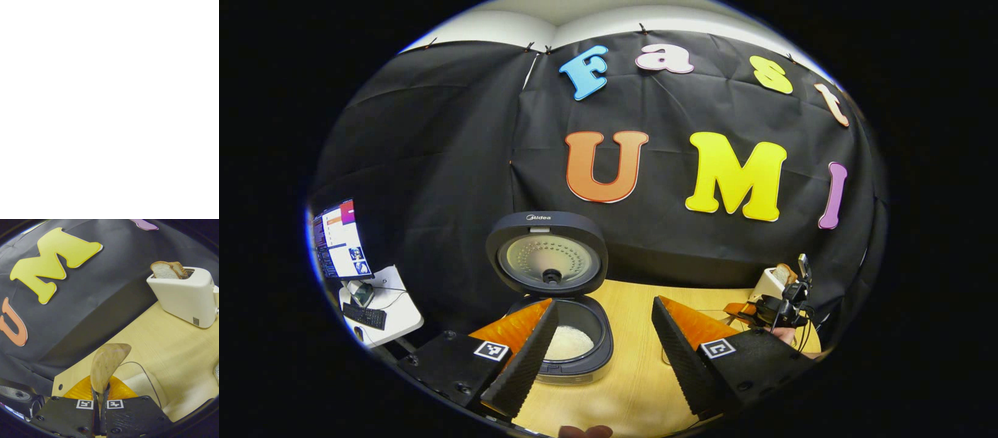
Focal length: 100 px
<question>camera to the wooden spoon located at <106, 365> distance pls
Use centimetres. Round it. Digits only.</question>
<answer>9</answer>
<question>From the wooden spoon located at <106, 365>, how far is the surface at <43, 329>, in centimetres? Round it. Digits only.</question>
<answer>48</answer>
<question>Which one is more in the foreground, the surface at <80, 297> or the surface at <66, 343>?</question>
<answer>surface at <80, 297></answer>
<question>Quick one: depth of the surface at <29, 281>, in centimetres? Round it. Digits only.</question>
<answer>28</answer>
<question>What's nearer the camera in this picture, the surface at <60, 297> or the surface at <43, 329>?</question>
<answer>surface at <60, 297></answer>
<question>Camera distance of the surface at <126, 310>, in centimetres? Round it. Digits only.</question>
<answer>42</answer>
